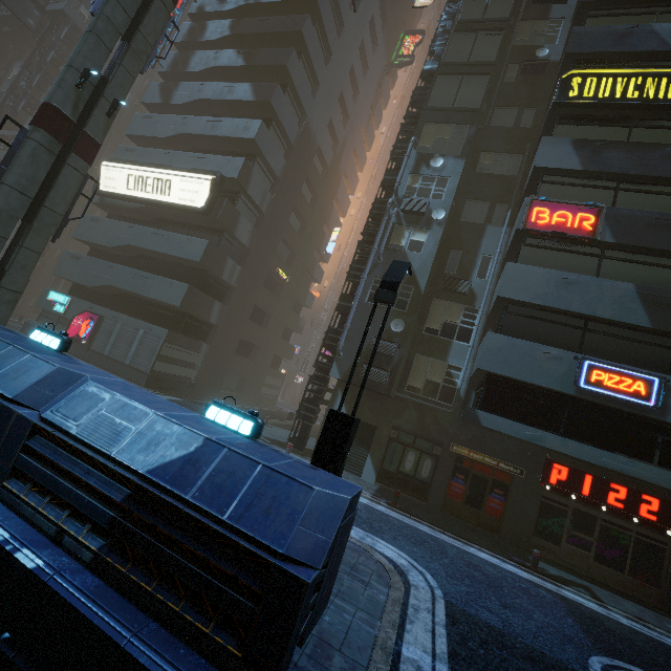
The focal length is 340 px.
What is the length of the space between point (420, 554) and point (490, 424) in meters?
5.12

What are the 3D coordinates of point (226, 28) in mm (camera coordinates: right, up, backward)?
(-8339, 23566, -25781)

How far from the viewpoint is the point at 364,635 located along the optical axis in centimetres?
524

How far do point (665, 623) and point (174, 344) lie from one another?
24.1 m

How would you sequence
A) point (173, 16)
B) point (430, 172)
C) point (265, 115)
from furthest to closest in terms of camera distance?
point (173, 16)
point (265, 115)
point (430, 172)

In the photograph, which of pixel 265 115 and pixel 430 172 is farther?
pixel 265 115

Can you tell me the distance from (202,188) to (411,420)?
61.2ft

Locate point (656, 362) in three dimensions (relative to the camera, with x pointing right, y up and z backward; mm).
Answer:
(11030, -918, -11516)

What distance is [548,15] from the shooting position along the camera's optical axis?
19375mm

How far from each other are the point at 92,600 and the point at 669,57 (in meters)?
24.8

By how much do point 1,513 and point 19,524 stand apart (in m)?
0.42

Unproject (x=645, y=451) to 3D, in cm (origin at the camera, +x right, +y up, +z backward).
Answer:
(1014, -379, -1098)

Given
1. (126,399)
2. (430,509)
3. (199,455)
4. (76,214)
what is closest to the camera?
(199,455)

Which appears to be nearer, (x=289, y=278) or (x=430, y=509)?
(x=430, y=509)

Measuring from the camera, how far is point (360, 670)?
4.54 m

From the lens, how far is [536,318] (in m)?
12.8

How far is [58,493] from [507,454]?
1501cm

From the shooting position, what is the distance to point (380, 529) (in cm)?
1009

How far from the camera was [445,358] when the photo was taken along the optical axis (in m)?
16.0

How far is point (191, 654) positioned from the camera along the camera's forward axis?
4.08 meters

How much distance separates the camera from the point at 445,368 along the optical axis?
16.0 m

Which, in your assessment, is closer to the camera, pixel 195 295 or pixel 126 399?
pixel 126 399

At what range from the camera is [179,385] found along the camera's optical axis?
853 inches
